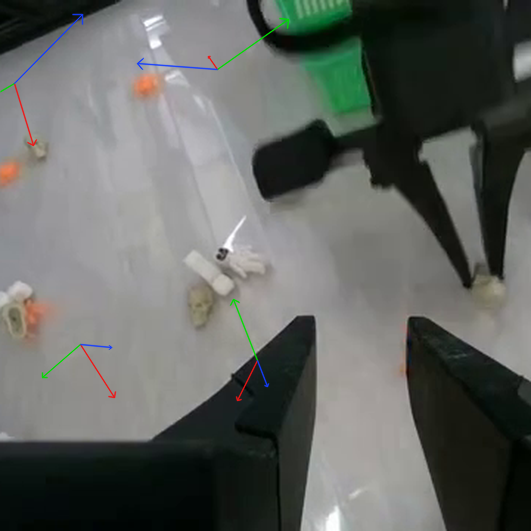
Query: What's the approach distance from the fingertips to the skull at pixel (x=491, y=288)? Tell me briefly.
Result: I'd say 0.142 m.
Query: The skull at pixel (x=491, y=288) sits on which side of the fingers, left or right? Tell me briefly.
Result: Easy: right.
